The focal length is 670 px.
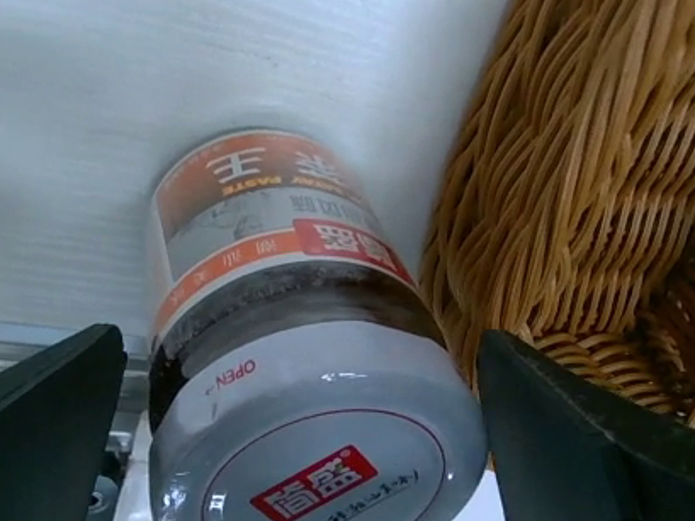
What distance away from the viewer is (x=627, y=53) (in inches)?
4.88

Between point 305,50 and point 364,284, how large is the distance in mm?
73

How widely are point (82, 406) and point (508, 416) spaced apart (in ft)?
0.25

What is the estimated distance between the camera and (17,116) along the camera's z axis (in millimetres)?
159

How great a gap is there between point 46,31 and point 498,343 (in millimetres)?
122

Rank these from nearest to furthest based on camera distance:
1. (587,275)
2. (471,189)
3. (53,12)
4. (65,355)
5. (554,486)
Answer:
(554,486), (65,355), (53,12), (471,189), (587,275)

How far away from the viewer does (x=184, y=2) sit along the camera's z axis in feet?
0.51

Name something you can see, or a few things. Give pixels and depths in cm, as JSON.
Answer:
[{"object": "orange label", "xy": [245, 173], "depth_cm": 15.2}]

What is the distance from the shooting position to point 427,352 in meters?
0.12

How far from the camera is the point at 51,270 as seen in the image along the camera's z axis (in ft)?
0.60

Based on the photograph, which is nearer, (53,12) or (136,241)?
(53,12)

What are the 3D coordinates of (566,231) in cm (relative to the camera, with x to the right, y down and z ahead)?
(4.5, -0.6, 14.0)

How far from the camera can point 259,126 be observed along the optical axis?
17.6 centimetres

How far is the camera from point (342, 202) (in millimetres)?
151

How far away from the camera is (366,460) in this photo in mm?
114

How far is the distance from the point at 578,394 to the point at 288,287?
0.05m

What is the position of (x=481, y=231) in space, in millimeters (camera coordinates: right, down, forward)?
(34, -7, 170)

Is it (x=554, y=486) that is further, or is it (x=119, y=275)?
(x=119, y=275)
